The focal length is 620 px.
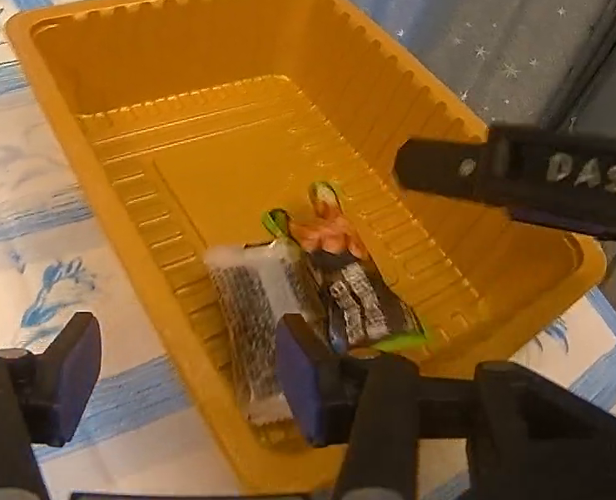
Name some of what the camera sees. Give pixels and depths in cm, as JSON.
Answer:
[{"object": "gold plastic tray", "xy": [175, 17], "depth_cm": 34.2}]

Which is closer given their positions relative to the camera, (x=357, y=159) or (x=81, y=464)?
(x=81, y=464)

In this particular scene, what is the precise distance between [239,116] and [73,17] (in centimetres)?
12.1

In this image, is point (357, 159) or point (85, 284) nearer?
point (85, 284)

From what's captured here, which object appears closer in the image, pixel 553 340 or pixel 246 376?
pixel 246 376

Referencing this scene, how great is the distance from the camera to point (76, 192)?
1.022ft

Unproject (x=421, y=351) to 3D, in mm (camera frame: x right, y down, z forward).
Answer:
(55, 49, 295)

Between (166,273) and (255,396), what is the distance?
8.1 cm

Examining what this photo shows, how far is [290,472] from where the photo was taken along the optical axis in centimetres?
19.3

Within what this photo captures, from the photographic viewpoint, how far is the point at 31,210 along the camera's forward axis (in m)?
0.30

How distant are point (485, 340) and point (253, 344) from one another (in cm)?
9.8

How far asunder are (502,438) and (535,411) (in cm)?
1.4

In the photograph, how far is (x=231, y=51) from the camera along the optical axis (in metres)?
0.38

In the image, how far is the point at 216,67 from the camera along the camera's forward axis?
38.2 cm

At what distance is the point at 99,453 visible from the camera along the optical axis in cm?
23.6

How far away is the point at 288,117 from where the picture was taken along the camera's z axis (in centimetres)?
39.5

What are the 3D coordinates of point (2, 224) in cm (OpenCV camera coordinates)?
(-15.2, -1.1, 28.6)

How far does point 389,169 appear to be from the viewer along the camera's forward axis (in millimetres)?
375
